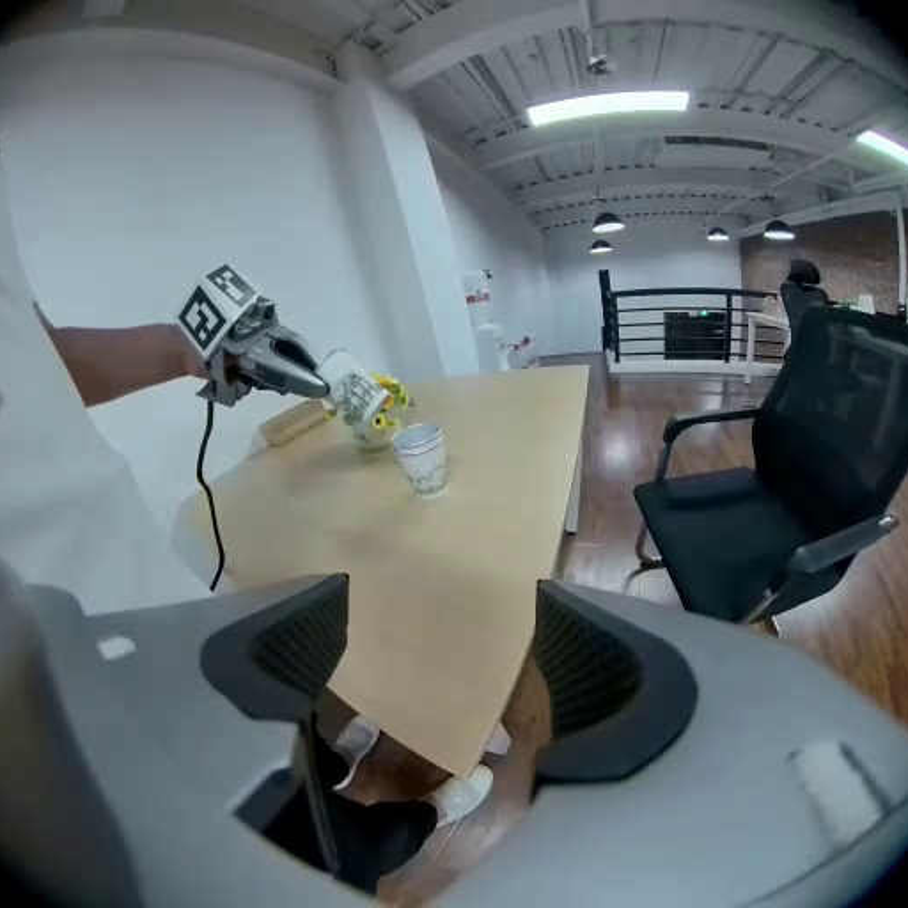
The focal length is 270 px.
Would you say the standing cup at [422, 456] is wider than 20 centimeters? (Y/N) N.
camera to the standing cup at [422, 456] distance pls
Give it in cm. About 37.0 centimeters.
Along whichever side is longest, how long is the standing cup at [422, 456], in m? About 0.109 meters.
